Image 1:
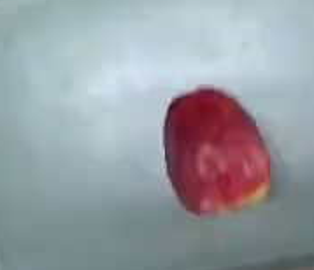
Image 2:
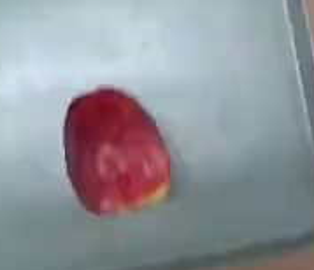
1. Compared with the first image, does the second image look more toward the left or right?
Right
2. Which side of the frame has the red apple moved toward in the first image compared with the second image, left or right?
Right
